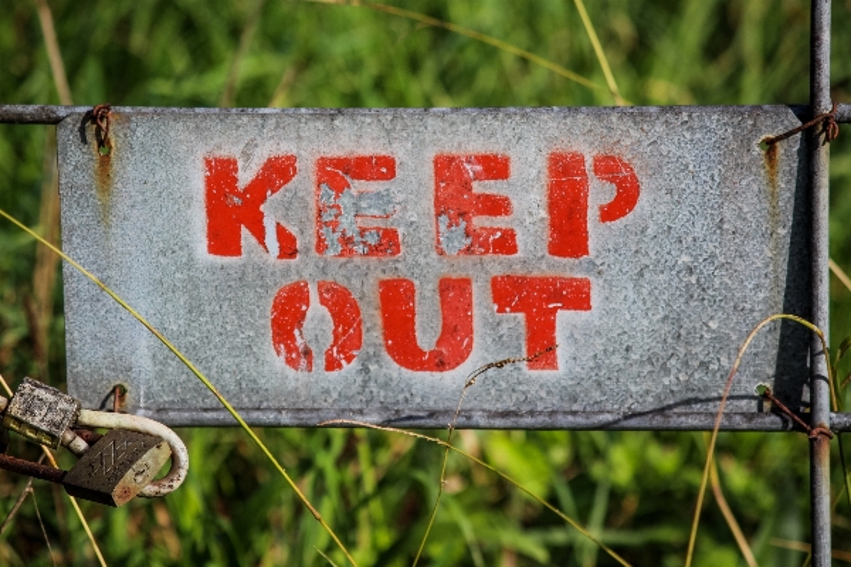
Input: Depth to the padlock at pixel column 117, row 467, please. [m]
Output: 0.564 meters
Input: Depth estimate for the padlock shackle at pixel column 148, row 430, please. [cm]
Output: 58.1 centimeters
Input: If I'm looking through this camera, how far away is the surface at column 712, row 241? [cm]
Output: 60.2 centimeters
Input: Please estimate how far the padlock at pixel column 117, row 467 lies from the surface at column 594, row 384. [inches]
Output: 8.1 inches
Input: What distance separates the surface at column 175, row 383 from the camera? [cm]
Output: 62.0 centimeters
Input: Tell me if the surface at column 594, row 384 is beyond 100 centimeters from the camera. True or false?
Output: false
